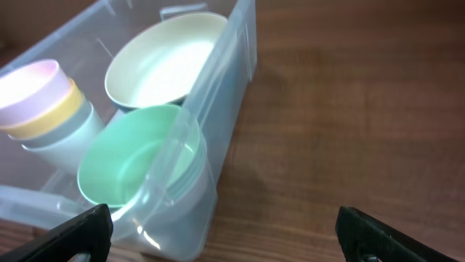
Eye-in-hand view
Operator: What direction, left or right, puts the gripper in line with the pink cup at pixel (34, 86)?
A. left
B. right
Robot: A
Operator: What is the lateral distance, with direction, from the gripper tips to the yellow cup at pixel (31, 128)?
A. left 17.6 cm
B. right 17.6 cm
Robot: A
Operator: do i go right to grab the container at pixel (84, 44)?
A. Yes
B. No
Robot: B
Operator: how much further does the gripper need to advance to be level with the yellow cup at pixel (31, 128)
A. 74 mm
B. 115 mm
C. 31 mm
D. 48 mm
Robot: B
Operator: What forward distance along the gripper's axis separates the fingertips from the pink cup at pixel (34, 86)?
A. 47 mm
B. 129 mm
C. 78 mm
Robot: B
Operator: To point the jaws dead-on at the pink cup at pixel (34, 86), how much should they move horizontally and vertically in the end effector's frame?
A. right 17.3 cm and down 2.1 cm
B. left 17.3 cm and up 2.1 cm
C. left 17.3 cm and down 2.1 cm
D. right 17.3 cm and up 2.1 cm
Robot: B
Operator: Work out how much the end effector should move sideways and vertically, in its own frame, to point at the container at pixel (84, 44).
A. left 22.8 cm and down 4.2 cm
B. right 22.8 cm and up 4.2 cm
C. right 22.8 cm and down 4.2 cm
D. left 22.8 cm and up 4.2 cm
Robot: D
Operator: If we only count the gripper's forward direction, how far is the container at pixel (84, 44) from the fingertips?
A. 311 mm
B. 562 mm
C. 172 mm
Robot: A
